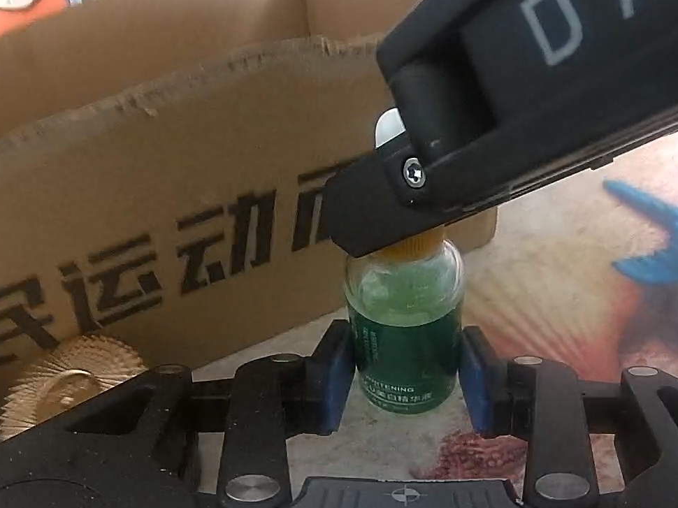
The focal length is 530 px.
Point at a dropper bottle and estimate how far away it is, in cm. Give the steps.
Pixel: (404, 293)
Edges: (352, 333), (461, 314)
Size in pixels = √((461 − 352)² + (333 − 314)²) = 111 px
Real size ≈ 2.7 cm
Distance from the camera = focal length × real size / size in pixels = 530 × 2.7 / 111 = 12.9 cm
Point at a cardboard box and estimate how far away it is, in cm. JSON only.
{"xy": [39, 192], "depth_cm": 11.6}
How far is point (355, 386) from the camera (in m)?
0.176
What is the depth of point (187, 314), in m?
0.166
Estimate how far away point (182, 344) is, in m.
0.172
